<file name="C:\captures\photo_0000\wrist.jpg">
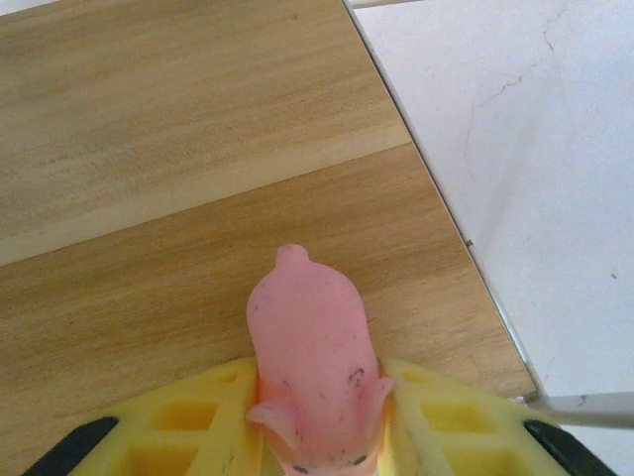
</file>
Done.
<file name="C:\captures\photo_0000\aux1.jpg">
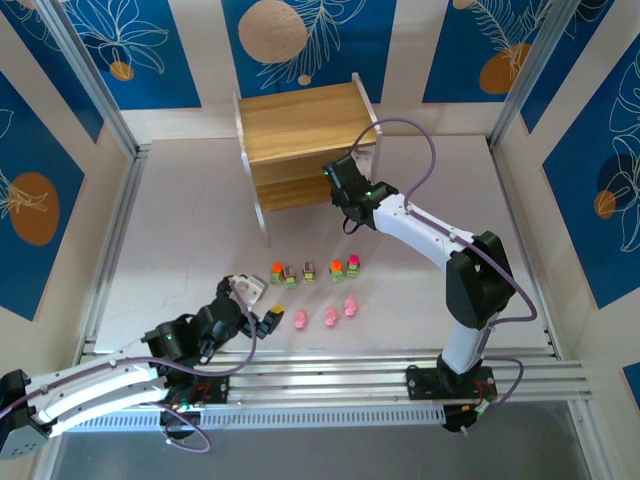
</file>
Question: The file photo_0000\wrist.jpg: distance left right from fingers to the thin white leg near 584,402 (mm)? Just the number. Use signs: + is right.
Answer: 163

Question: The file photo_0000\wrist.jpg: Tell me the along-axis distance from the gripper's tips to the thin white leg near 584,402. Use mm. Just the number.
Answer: 99

